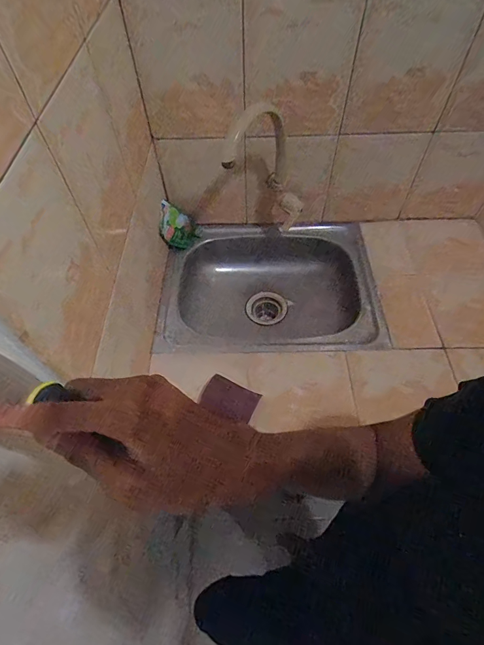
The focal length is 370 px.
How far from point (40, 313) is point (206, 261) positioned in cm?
64.7

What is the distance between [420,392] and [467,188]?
21.15 inches

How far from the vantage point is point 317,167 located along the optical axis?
0.832 meters

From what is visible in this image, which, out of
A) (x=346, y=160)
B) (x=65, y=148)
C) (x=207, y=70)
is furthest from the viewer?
(x=346, y=160)

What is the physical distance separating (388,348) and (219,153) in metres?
0.554

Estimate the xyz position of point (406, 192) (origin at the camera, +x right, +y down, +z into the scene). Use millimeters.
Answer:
(399, -315, 891)

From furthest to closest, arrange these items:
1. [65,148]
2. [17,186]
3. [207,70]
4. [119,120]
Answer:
[207,70] > [119,120] > [65,148] > [17,186]

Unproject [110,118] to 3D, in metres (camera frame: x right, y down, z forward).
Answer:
(-0.201, -0.311, 0.561)

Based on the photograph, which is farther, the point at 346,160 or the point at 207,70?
the point at 346,160

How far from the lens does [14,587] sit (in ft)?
1.117

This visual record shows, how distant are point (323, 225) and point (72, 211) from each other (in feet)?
2.240

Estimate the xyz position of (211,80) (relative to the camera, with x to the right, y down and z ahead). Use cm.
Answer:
(-5.6, -44.6, 67.9)

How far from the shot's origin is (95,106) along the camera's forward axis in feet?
1.660

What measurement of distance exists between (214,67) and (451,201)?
2.097 ft

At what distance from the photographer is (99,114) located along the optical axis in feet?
1.711

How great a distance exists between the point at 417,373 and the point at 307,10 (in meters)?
0.655

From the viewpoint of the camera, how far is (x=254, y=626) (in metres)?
0.662

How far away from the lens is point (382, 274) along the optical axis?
837mm

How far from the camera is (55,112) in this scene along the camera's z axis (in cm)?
39.6

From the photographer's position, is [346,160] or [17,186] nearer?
[17,186]

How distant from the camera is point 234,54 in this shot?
2.095ft

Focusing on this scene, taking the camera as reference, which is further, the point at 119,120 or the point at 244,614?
the point at 244,614

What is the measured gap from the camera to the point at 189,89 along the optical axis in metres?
0.699
